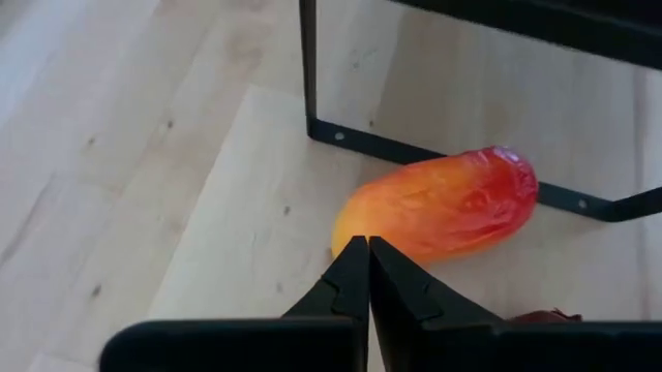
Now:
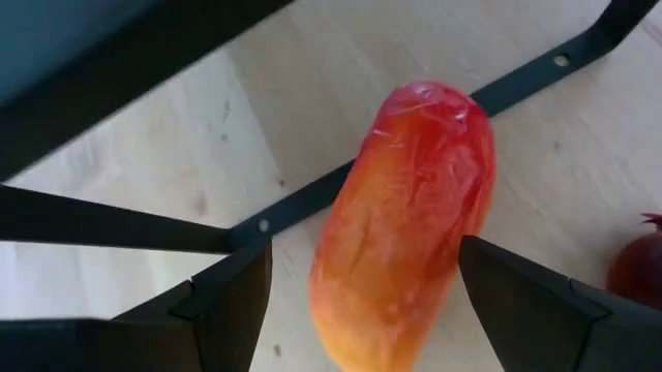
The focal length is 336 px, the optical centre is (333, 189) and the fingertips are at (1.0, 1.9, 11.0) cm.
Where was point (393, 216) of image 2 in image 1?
[450, 198]
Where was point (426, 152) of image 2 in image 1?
[496, 186]
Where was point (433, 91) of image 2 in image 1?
[524, 165]
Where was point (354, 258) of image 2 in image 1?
[408, 194]
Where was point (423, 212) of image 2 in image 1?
[465, 210]
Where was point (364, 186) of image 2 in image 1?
[448, 170]
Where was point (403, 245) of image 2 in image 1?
[441, 214]
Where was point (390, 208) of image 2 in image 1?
[452, 192]
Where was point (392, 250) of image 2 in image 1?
[433, 211]
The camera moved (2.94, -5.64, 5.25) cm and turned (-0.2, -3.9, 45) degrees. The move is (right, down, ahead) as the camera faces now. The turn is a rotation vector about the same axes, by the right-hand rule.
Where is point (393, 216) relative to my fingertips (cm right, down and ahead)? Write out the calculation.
Match in image 1: (450, 198)
Lens distortion: small
Without the rotation = (450, 198) rotated by (0.2, 3.9, -45) degrees = (445, 101)
Disparity in y = 101 - 216 = -115 px
Pixels from centre = 101 - 189 = -88 px
Depth = (focal length * move down - pixels from centre * move ahead) / disparity = (336 * (-5.64) - (-88) * 5.25) / (-115) = (-1895.04 - (-462)) / (-115) = -1433.04 / (-115) = 12.5 cm
Right of the camera = (x - centre x) * depth / focal length = (393 - 333) * 12.5 / 336 = 2.2 cm
Down from the camera = (y - centre y) * depth / focal length = (216 - 189) * 12.5 / 336 = 1.0 cm
From the fingertips = (right, down, depth) - fingertips = (2.2, 1.0, 12.5) - (1.0, 1.9, 11.0) = (1.2, -0.9, 1.5) cm
Is that point where the fingertips would close? no
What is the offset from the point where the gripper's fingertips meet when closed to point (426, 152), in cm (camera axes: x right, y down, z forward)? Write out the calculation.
Match in image 1: (496, 186)
Lens distortion: small
Without the rotation = (496, 186) rotated by (0.2, 3.9, -45) degrees = (470, 58)
Disparity in y = 58 - 152 = -94 px
Pixels from centre = 58 - 189 = -131 px
Depth = (focal length * move down - pixels from centre * move ahead) / disparity = (336 * (-5.64) - (-131) * 5.25) / (-94) = (-1895.04 - (-687.75)) / (-94) = -1207.29 / (-94) = 12.8 cm
Right of the camera = (x - centre x) * depth / focal length = (426 - 333) * 12.8 / 336 = 3.5 cm
Down from the camera = (y - centre y) * depth / focal length = (152 - 189) * 12.8 / 336 = -1.4 cm
From the fingertips = (right, down, depth) - fingertips = (3.5, -1.4, 12.8) - (1.0, 1.9, 11.0) = (2.5, -3.3, 1.8) cm
Is that point where the fingertips would close? no
